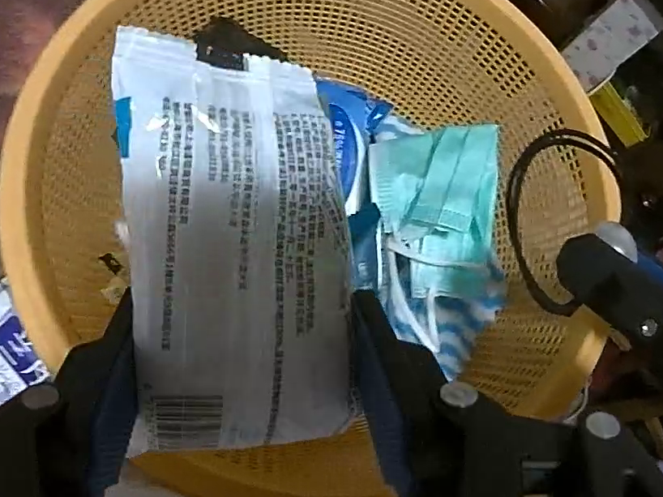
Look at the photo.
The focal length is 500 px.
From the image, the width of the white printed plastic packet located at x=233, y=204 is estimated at 5cm.
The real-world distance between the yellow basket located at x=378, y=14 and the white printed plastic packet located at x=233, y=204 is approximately 21cm.
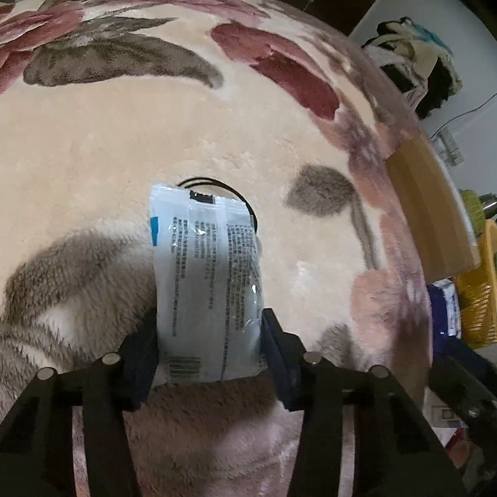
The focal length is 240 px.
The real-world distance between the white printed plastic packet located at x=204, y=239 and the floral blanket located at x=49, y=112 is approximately 20cm.
